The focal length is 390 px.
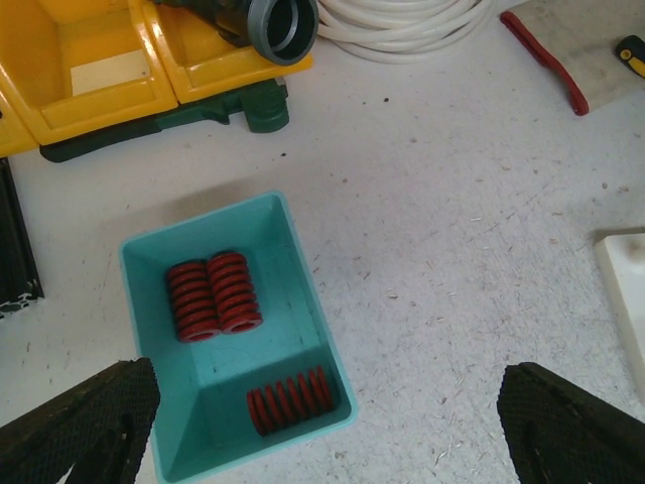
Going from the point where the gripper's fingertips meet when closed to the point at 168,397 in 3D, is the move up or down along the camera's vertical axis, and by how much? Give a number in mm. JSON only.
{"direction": "down", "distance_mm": 58}

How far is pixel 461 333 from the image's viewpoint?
0.28 m

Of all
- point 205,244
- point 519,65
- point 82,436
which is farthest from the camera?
point 519,65

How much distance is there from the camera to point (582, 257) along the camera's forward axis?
29.7 centimetres

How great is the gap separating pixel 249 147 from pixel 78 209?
154 millimetres

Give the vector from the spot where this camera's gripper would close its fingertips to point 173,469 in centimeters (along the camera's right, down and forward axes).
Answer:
(-8.5, 8.7, 11.5)

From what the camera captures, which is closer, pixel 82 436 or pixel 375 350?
pixel 82 436

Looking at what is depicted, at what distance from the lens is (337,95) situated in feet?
1.18

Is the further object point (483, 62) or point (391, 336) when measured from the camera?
point (483, 62)

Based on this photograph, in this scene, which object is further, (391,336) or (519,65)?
(519,65)

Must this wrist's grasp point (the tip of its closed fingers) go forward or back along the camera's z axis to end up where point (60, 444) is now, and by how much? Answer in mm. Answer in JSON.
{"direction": "back", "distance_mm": 31}

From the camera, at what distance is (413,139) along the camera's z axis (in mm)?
340

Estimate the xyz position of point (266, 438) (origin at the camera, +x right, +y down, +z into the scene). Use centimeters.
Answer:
(-3.8, 11.7, 23.9)

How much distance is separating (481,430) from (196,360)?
0.671 ft

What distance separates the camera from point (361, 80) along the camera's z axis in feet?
1.19

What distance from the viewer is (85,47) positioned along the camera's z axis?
0.39 metres

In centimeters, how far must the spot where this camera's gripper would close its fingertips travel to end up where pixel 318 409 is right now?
16.9

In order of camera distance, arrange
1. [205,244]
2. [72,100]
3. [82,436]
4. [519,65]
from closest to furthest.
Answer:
1. [82,436]
2. [205,244]
3. [72,100]
4. [519,65]

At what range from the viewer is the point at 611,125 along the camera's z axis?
13.24 inches

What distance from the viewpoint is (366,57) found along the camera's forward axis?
36.8cm

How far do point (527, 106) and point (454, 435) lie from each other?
0.28 m

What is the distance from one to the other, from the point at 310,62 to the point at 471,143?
155mm

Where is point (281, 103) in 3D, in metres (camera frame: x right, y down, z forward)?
(-0.040, -0.121, 0.332)

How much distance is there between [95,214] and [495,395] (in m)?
0.34

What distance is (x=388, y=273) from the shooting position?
11.86 inches

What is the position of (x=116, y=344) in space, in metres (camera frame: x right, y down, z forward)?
(-0.159, 0.073, 0.290)

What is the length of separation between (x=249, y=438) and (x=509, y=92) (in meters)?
0.36
